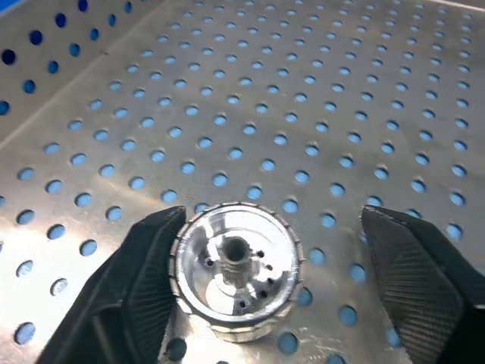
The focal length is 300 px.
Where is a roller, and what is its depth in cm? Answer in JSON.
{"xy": [236, 268], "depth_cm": 8.4}
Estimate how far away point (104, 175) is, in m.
0.132
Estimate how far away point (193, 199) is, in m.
0.126
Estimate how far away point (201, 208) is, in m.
0.124
